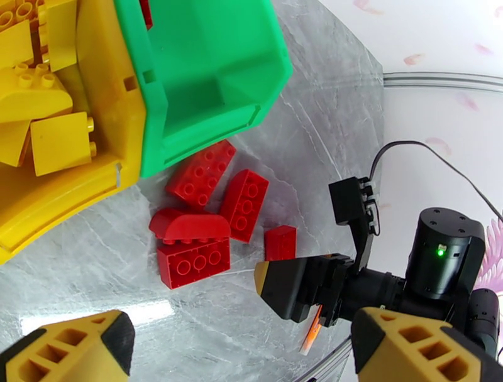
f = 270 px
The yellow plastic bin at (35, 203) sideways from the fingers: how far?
Left: 0.117 m.
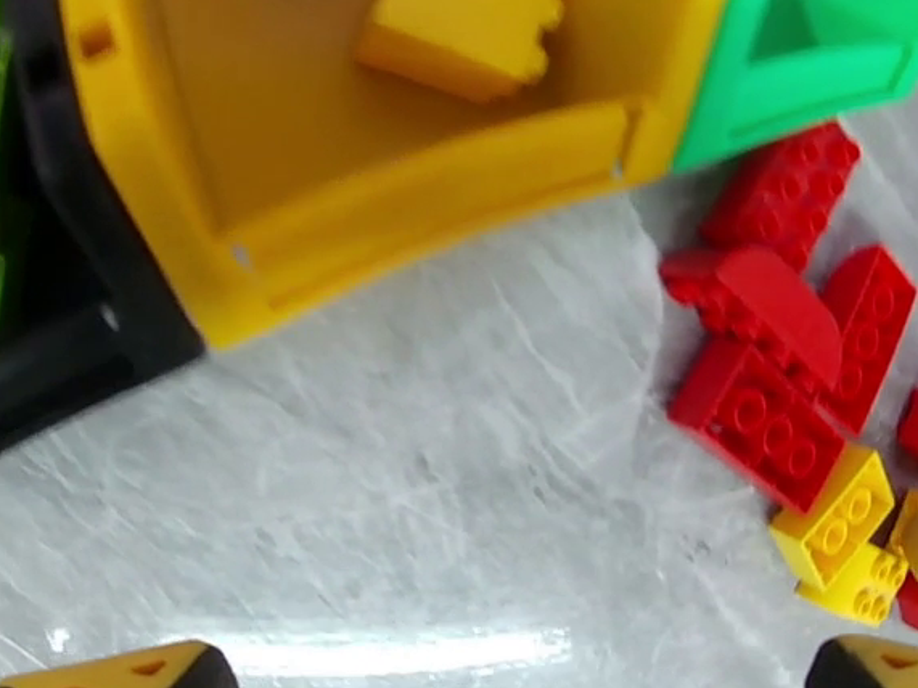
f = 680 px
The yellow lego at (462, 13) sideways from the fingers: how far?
Left: 0.016 m.
